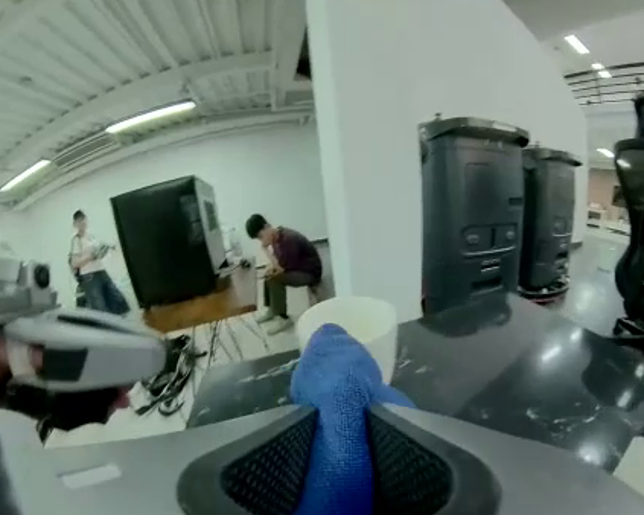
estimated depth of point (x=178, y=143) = 12 ft
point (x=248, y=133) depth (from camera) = 13 ft
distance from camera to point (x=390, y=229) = 2 ft
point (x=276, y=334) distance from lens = 7 ft
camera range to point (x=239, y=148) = 13 ft
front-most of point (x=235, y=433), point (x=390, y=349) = Point (x=235, y=433)
